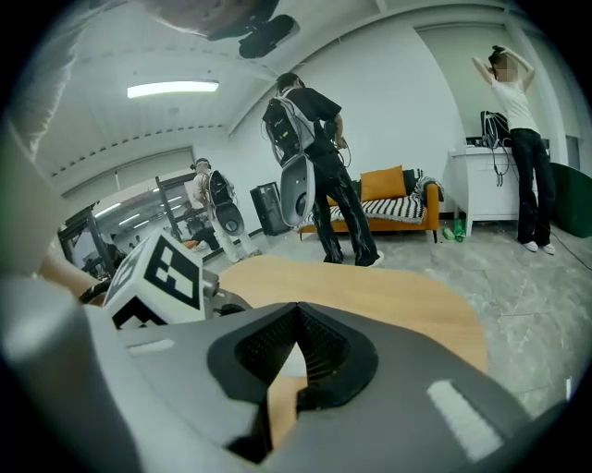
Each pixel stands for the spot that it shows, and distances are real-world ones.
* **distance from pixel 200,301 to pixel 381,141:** 205.5 cm
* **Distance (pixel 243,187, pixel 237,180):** 24.1 cm
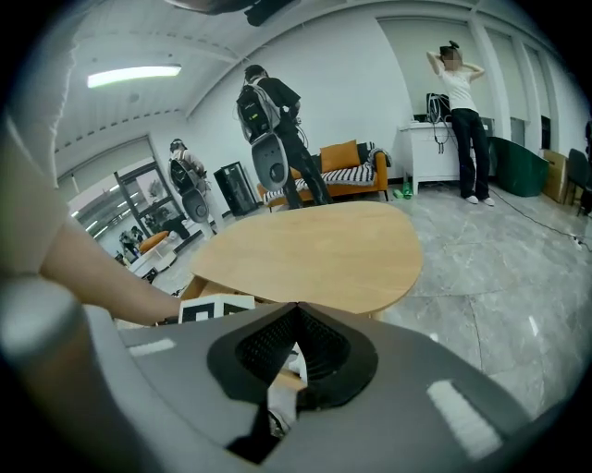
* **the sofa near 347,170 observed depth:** 151.5 cm
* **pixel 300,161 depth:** 109.5 cm
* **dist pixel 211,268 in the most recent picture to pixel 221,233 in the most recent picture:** 34.7 cm
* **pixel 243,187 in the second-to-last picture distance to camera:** 325.8 cm
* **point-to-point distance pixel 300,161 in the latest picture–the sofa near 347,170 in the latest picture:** 72.3 cm
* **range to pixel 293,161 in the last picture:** 111.0 cm
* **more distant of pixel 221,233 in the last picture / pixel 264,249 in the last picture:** pixel 221,233 in the last picture
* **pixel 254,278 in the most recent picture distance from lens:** 36.6 cm
